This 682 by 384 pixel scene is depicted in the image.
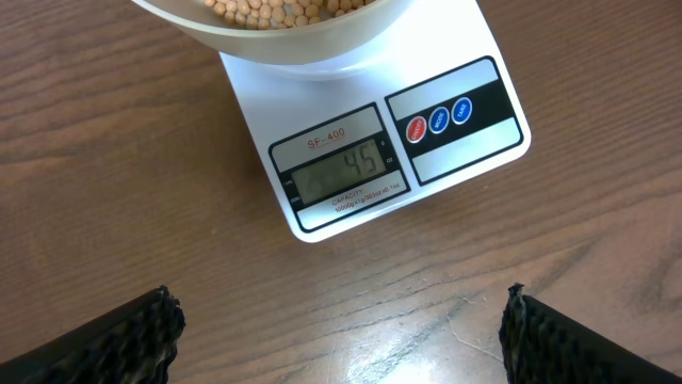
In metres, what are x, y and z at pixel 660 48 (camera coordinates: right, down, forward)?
(0.200, -0.091, 0.217)

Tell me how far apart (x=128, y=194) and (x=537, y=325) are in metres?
0.232

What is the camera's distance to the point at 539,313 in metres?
0.084

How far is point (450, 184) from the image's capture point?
201 mm

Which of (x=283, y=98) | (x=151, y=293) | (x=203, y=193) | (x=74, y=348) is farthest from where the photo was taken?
(x=203, y=193)

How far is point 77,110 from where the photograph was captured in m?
0.226

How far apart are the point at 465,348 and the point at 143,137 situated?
24.1 centimetres

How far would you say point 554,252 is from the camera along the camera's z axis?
20.9 cm

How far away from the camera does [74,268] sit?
0.217 metres

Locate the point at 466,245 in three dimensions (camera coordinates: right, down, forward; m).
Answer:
(0.075, 0.033, 0.211)

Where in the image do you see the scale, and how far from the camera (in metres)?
[468, 149], 0.200 metres

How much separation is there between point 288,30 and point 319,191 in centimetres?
9.8

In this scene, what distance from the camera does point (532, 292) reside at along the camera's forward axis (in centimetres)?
20.8

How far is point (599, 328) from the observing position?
0.672ft

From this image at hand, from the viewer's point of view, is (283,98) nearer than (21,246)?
Yes

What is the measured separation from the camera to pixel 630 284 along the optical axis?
206mm

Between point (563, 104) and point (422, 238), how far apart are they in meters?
0.123
